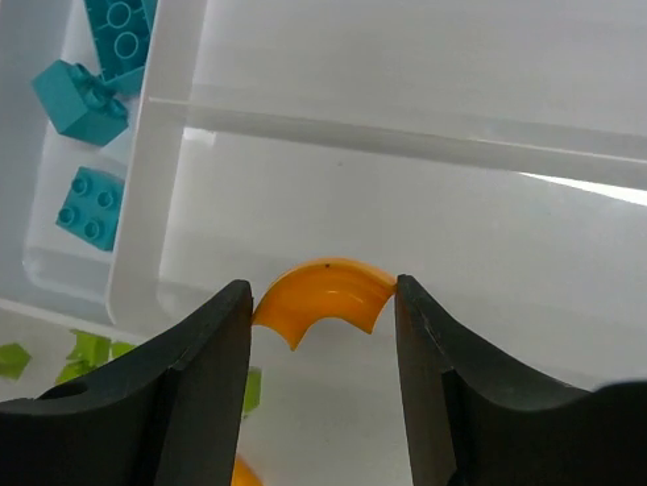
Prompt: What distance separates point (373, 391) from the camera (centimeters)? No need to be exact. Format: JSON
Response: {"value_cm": 24}

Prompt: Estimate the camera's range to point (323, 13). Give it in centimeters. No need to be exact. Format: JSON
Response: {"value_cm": 24}

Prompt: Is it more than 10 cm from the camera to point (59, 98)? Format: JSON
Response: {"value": true}

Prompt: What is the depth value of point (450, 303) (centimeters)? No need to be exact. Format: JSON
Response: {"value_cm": 23}

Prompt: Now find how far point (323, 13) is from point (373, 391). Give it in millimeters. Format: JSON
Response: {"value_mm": 177}

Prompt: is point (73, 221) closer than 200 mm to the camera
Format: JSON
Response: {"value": false}

